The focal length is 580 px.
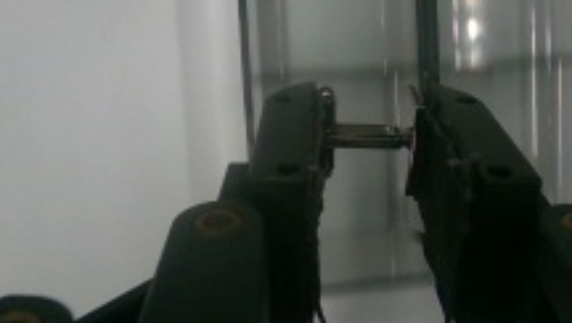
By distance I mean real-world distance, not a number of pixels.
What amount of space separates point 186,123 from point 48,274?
2.81 inches

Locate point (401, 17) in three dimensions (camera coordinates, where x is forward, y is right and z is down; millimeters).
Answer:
(200, 41, -51)

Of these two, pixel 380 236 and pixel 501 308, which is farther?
pixel 380 236

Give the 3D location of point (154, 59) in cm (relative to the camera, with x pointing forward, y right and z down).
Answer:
(19.7, -4.5, -3.5)

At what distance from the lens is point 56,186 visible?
0.203 m

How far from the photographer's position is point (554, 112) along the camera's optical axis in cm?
21.1

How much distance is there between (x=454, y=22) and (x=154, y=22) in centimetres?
10.5

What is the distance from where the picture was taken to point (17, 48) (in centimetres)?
19.3

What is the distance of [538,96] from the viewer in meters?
0.210

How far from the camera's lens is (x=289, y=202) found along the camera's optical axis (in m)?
0.078

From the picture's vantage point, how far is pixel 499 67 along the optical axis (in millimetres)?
206

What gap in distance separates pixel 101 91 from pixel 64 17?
0.027 metres

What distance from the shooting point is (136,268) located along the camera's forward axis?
0.691 ft

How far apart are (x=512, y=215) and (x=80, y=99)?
0.524 feet

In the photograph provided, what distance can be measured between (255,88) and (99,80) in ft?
0.174

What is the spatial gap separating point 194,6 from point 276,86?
39 mm

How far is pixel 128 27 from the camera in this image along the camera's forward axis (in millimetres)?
194

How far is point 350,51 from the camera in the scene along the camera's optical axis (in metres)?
0.201

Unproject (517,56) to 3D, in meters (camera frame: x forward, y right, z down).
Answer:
(0.206, 0.086, -0.039)

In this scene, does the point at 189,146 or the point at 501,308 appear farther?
the point at 189,146
